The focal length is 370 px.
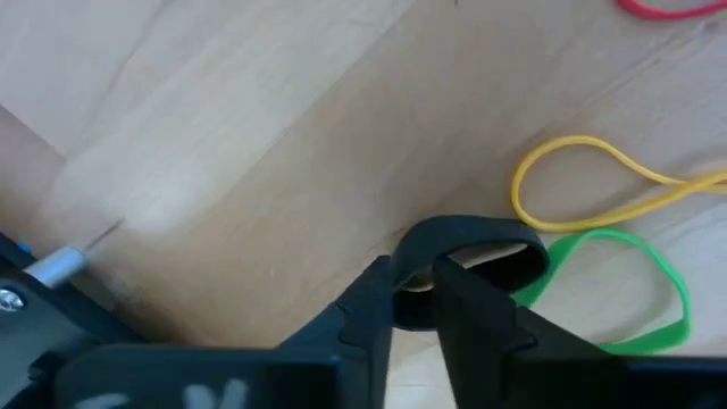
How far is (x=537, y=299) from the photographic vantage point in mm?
125

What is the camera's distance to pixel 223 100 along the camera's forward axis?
0.11 m

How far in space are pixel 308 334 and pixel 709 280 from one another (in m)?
0.12

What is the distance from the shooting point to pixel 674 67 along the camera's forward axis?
3.46 inches

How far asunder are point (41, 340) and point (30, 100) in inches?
3.54

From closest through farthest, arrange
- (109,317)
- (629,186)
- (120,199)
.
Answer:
(629,186) → (120,199) → (109,317)

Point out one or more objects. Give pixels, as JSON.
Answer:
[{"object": "yellow band", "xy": [579, 188]}, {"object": "green band", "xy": [636, 298]}, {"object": "black rubber band", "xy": [471, 243]}]

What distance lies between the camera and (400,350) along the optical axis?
147 mm

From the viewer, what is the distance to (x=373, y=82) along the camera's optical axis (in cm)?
10.1

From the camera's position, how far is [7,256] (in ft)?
0.49

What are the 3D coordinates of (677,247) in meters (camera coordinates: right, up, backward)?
(0.093, -0.012, -0.108)

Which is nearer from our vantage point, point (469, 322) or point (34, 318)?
point (469, 322)

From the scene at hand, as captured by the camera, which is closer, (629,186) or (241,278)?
(629,186)

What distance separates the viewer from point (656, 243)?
0.358 feet

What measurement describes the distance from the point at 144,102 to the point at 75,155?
3.9cm

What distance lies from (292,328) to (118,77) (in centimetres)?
10.8

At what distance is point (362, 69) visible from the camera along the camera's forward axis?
10.0 cm

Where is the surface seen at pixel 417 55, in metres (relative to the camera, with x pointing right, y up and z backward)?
(0.013, 0.040, -0.096)
